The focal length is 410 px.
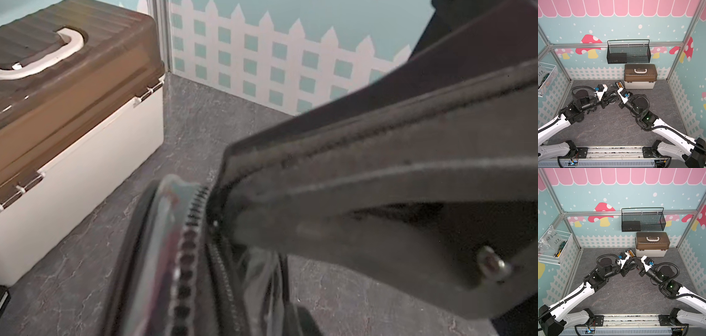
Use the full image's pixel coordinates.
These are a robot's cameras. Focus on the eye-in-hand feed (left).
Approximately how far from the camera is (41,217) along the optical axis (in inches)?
18.31

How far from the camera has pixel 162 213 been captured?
0.277 feet

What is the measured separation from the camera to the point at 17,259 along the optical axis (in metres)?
0.46

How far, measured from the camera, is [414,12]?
62.6 centimetres

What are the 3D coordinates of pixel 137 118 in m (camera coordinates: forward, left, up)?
(0.572, 0.191, 0.066)

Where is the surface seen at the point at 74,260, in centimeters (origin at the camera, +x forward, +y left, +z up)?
(51.4, 24.8, -10.8)

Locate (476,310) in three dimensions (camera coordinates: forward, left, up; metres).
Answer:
(0.109, -0.046, -0.029)

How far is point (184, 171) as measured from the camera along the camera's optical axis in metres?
0.65

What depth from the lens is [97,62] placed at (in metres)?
0.47

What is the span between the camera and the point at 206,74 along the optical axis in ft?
2.85

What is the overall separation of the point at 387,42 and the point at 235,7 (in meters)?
0.28

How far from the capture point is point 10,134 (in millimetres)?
393

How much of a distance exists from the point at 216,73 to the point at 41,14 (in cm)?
39.4

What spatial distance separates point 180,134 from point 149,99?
0.13 metres

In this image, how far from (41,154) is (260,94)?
47.8 cm

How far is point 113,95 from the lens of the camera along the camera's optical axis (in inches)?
20.51

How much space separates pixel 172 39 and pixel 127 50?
0.36m
